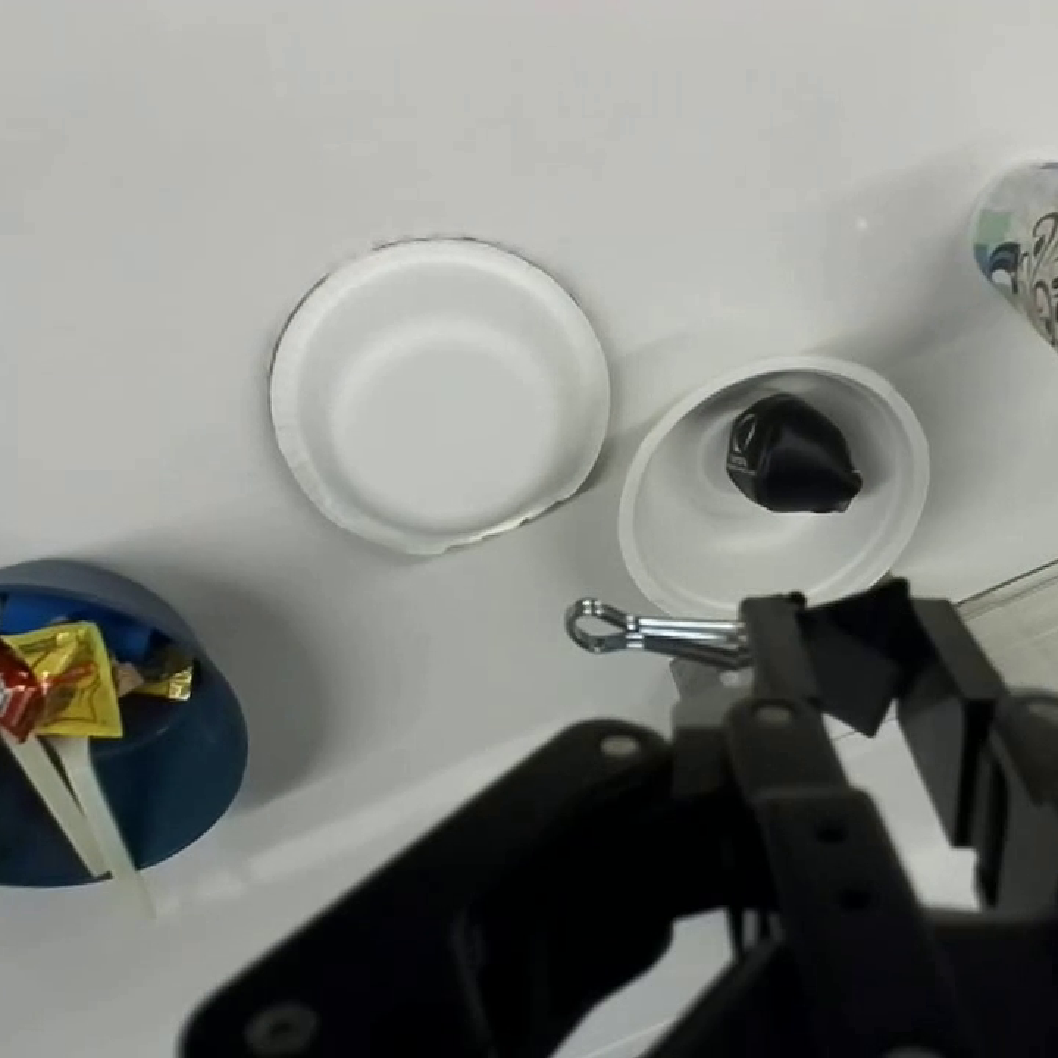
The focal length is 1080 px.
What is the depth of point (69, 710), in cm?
49.3
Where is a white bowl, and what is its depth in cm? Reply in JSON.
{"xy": [684, 542], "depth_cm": 55.4}
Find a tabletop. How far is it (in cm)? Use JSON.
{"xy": [80, 296], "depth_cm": 44.1}
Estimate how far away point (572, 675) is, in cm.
60.7
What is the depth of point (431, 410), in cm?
47.2
